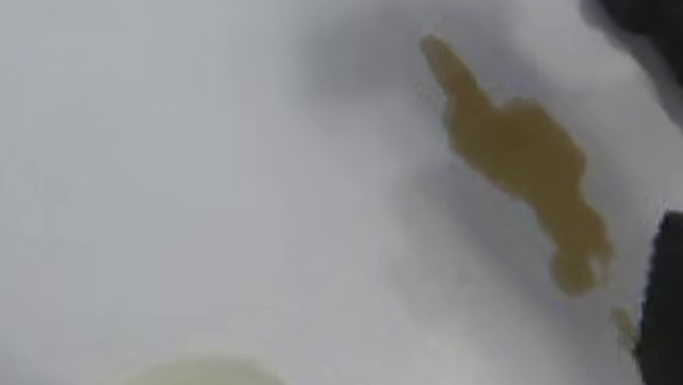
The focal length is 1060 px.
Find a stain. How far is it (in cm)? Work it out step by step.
Position in the image: (509, 141)
Opposite edges: (430, 36), (608, 267)
Size in the image = sqrt((608 - 430)^2 + (267 - 36)^2) = 292 px
Physical size ≈ 11.2 cm
Depth = focal length * physical size / size in the image = 1060 * 11.2 / 292 = 40.7 cm
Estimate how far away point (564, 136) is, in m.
0.427
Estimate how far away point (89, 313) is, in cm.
33.2
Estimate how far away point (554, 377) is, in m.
0.378
